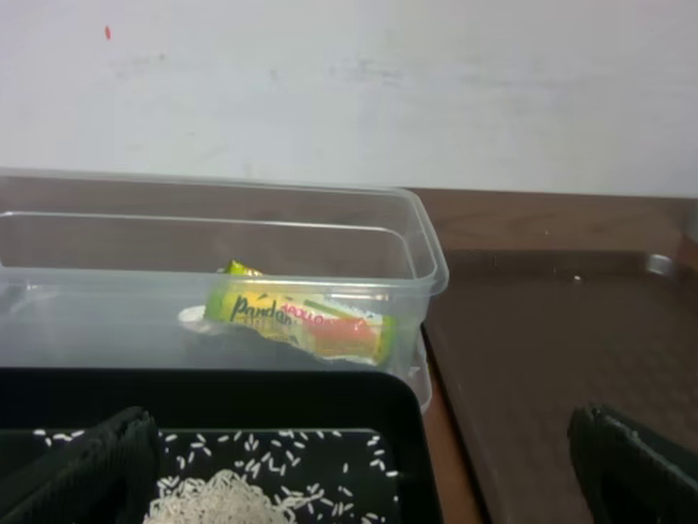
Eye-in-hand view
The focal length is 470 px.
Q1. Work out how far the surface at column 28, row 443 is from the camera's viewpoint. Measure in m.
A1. about 0.266 meters

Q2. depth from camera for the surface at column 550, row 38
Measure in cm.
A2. about 53.3 centimeters

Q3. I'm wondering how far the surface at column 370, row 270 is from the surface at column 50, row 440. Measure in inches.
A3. about 9.4 inches

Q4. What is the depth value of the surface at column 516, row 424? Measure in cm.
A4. about 29.8 centimeters

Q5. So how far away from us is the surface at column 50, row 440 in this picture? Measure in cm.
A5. about 26.8 centimeters

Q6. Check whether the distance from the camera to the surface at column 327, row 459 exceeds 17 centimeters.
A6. yes

